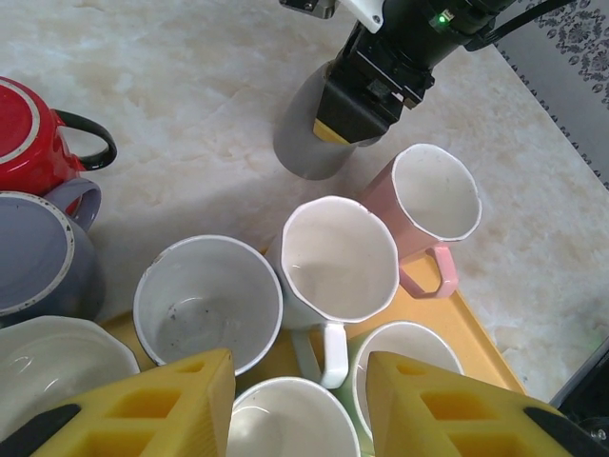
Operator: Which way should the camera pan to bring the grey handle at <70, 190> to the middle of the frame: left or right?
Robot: left
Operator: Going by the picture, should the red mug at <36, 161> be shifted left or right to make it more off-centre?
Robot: left
